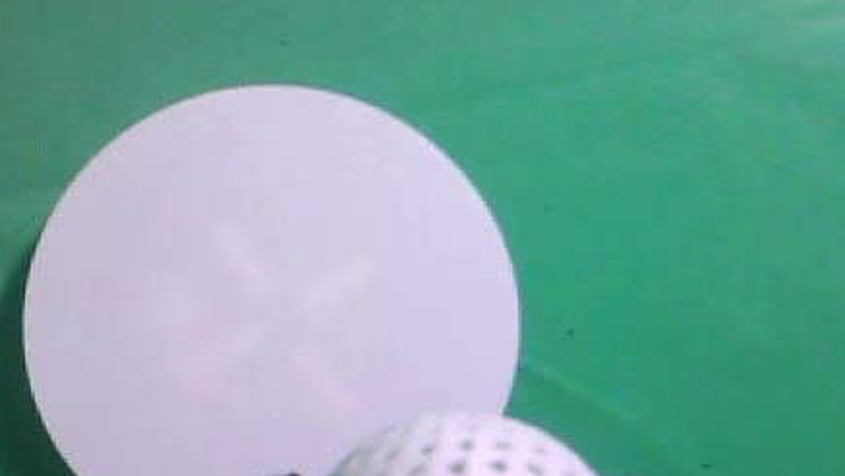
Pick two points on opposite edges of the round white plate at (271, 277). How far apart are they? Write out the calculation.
Physical size ≈ 11.8 cm
Opposite edges: (38, 400), (474, 192)
Size in pixels = √((474 - 38)² + (400 - 192)²) = 483 px
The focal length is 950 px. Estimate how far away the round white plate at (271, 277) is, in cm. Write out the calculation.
Depth = focal length · physical size / size in pixels = 950 · 11.8 / 483 = 23.2 cm
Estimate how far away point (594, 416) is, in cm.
23.9
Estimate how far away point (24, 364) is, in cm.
24.5
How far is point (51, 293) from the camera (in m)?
0.234
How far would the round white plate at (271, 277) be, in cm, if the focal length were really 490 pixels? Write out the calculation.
Depth = focal length · physical size / size in pixels = 490 · 11.8 / 483 = 12.0 cm
